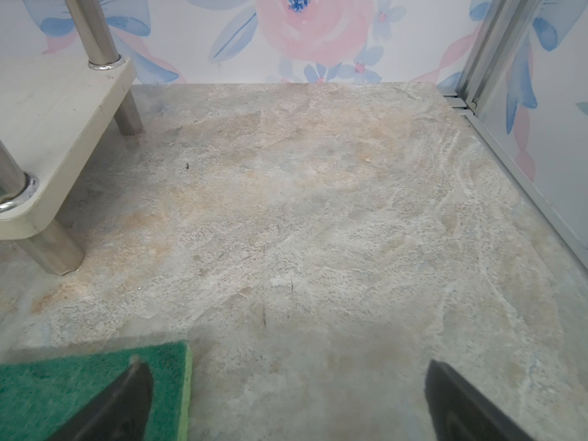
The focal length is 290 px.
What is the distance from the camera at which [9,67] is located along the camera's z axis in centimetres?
25.3

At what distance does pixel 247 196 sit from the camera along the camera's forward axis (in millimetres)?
258

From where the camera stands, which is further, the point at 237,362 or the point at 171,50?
the point at 171,50

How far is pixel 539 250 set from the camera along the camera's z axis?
235 millimetres

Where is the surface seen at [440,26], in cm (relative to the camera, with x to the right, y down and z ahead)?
(19.0, -23.7, 37.8)

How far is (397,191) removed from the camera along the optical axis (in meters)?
0.27

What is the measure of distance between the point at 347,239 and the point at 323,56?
0.922 feet

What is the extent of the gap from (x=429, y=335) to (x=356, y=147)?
0.19m

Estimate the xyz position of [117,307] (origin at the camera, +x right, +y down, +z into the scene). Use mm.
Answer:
(-116, 53, 192)

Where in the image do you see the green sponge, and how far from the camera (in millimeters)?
(7, 398), 144 millimeters

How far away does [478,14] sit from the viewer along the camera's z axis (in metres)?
0.37

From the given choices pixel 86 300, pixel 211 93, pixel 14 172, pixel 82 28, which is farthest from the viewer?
pixel 211 93

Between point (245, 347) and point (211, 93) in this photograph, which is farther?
point (211, 93)

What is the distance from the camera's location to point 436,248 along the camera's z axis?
9.10 inches

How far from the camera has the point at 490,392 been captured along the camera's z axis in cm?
17.1

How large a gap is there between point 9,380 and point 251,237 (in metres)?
0.15

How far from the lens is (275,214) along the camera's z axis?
0.25 metres

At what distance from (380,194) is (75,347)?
24.7cm
